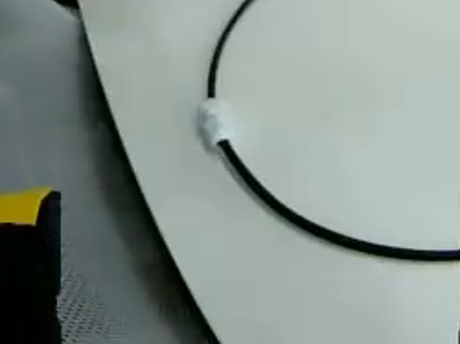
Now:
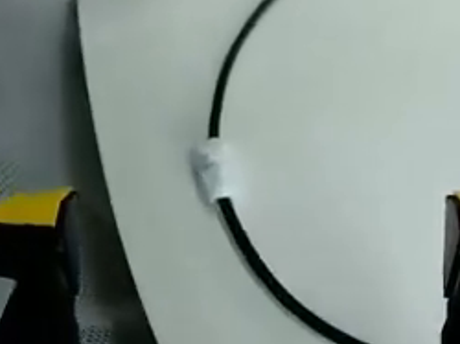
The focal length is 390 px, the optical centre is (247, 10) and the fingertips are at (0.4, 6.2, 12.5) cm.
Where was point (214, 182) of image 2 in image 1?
[214, 129]
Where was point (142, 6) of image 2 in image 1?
[141, 24]
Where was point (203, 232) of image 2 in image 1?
[209, 172]
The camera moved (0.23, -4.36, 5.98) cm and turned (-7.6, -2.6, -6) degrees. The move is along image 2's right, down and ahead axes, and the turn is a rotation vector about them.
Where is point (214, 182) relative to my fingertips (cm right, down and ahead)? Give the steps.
Same point in image 1: (214, 129)
Lens distortion: large, but it mostly cancels out here
With the camera's turn undone = (214, 129) rotated by (7.6, 2.6, 6) degrees = (223, 71)
Parallax in y = 71 − 182 = -111 px
Pixels from centre = 71 − 10 = 61 px
Depth = (focal length × move down − pixels from centre × move ahead) ÷ parallax = (390 × (-4.36) − 61 × 5.98) ÷ (-111) = (-1700.4 − 364.78) ÷ (-111) = -2065.18 ÷ (-111) = 18.6 cm
Right of the camera ≈ -1.7 cm
Down from the camera ≈ 8.8 cm
From the fingertips = (right, down, depth) − fingertips = (-1.7, 8.8, 18.6) − (0.4, 6.2, 12.5) = (-2.1, 2.6, 6.1) cm
Is that point where the fingertips would close? no
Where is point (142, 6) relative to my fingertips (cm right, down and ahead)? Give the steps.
Same point in image 1: (141, 24)
Lens distortion: small
With the camera's turn undone = (141, 24) rotated by (7.6, 2.6, 6) degrees = (161, -38)
Parallax in y = -38 − 6 = -44 px
Pixels from centre = -38 − 10 = -48 px
Depth = (focal length × move down − pixels from centre × move ahead) ÷ parallax = (390 × (-4.36) − (-48) × 5.98) ÷ (-44) = (-1700.4 − (-287.04)) ÷ (-44) = -1413.36 ÷ (-44) = 32.1 cm
Right of the camera ≈ -8.9 cm
Down from the camera ≈ -0.3 cm
From the fingertips = (right, down, depth) − fingertips = (-8.9, -0.3, 32.1) − (0.4, 6.2, 12.5) = (-9.3, -6.5, 19.6) cm
Is that point where the fingertips would close? no
